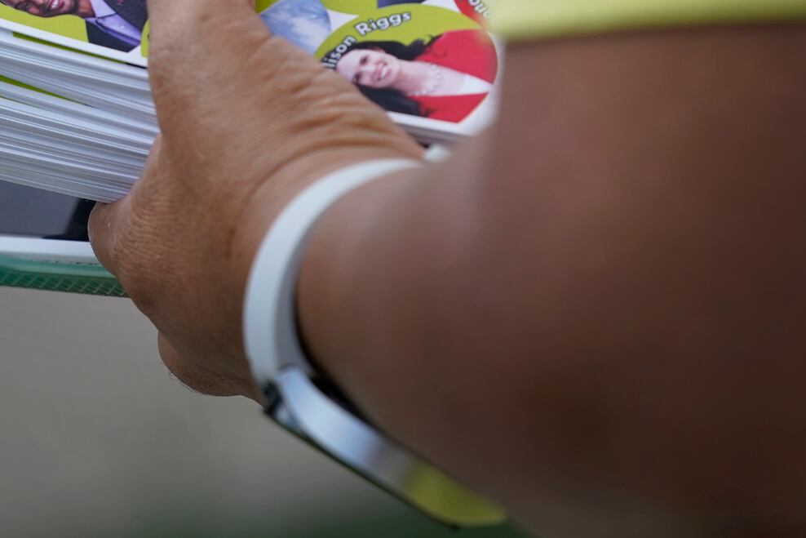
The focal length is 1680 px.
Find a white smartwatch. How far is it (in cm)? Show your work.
Position in the image: (304, 383)
Endpoints: (271, 228), (445, 524)
Apparent size = √((445 - 271)² + (524 - 228)²) = 343 px
Physical size ≈ 7.2 cm
Distance from the camera = focal length × physical size / apparent size = 1680 × 7.2 / 343 = 35.3 cm
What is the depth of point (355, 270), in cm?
33.1
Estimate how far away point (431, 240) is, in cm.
31.1
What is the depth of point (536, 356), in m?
0.297
